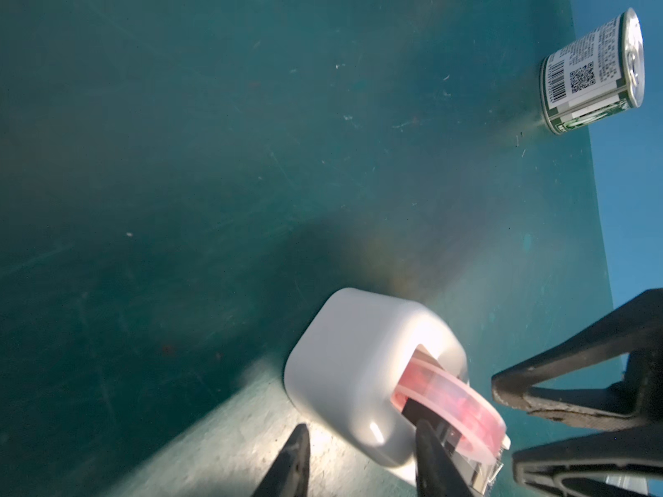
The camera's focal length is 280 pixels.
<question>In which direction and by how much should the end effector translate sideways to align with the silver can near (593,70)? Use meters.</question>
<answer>0.191 m right</answer>
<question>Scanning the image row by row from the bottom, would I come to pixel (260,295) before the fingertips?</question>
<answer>No</answer>
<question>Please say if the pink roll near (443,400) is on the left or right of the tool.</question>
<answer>Right</answer>
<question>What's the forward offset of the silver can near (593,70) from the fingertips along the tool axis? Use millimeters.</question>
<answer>209 mm</answer>
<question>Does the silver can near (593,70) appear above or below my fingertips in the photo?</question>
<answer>Above</answer>
